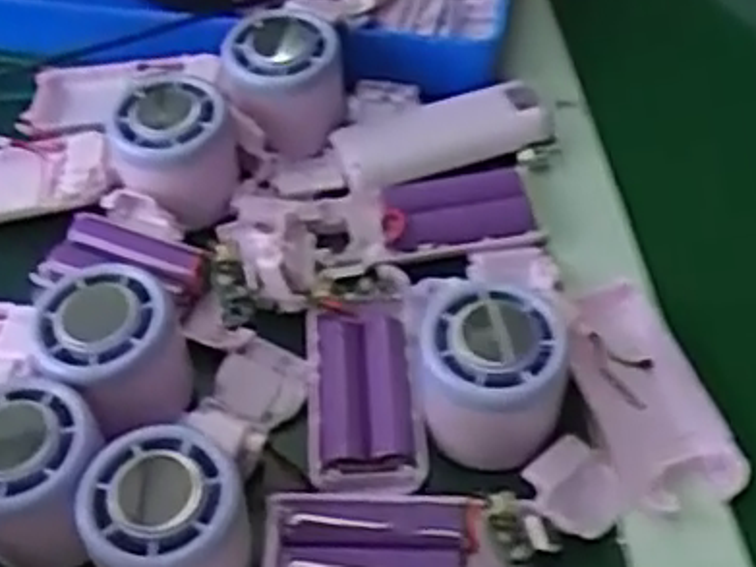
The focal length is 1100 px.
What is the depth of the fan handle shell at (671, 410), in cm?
43.9
